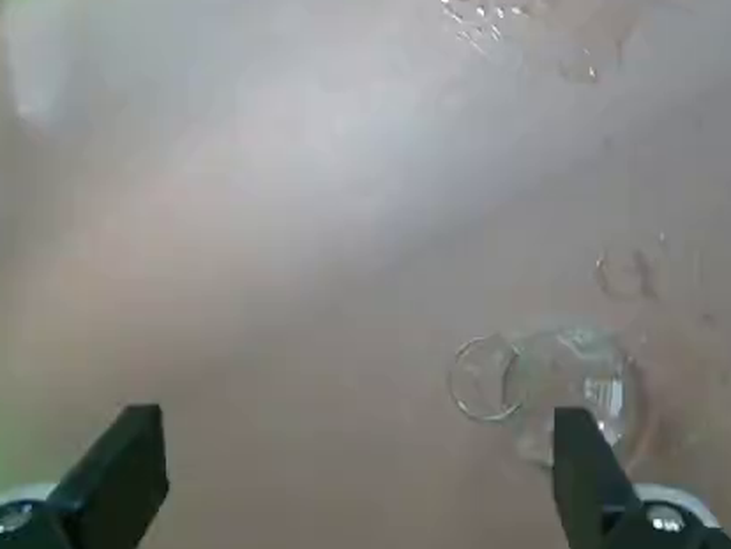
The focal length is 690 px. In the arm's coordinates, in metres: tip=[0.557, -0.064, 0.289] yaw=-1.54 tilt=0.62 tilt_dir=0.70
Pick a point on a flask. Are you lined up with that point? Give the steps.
Flask: at (557, 385)
Going straight down, the gripper lands at: (589, 422)
Gap right in the picture ≈ -0.017 m
Gap up in the picture ≈ 0.022 m
Picture right, in the arm's axes = (cos(yaw), sin(yaw)) = (cos(-1.54), sin(-1.54)) = (0.031, -1.000)
Picture up, in the arm's axes = (-sin(yaw), cos(yaw)) = (1.000, 0.031)
Move = gap right · picture right + gap up · picture up = -0.017 · (0.031, -1.000) + 0.022 · (1.000, 0.031) = (0.021, 0.018) m
Target = tip + move = (0.557, -0.064) + (0.021, 0.018) = (0.578, -0.046) m
Distance to move = √(0.021² + 0.018²) = 0.028 m
Lined up (within 0.02 m)? 0.028 ≥ 0.02, so no
